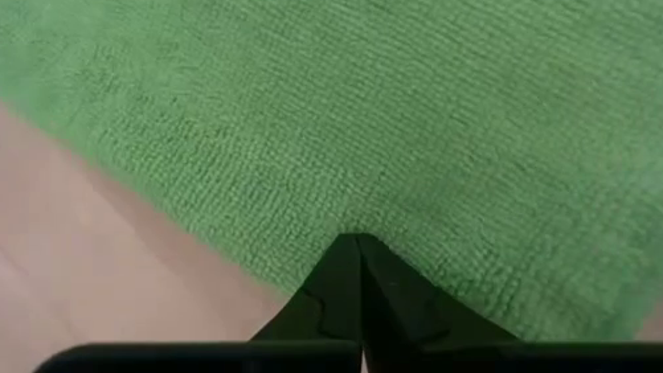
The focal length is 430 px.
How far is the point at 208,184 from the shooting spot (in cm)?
11.5

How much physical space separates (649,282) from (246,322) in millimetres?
94

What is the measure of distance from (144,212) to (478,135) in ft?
0.303

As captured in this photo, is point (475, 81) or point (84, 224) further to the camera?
point (84, 224)

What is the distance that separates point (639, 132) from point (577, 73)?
0.017 m

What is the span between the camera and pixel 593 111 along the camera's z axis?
9.0 centimetres

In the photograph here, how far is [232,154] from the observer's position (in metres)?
0.113

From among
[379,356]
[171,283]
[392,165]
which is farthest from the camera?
[171,283]

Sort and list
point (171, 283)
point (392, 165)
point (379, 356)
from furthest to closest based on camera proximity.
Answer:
1. point (171, 283)
2. point (392, 165)
3. point (379, 356)

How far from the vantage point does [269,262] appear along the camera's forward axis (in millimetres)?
113

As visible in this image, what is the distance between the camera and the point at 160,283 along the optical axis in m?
0.125

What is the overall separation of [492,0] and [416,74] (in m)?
0.022

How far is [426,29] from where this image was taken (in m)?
0.098

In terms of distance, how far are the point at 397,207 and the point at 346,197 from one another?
1.3 cm

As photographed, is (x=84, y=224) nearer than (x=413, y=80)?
No

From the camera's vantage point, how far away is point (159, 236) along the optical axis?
122mm

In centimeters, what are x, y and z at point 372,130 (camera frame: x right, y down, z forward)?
(1.0, -1.4, 10.4)

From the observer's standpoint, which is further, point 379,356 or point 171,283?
point 171,283

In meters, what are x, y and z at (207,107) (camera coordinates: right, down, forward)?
(-0.033, -0.021, 0.114)

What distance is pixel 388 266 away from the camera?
0.087 meters

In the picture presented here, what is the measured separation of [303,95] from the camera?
107 millimetres

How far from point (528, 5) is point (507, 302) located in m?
0.064

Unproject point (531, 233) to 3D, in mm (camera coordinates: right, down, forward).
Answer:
(44, 10, 95)
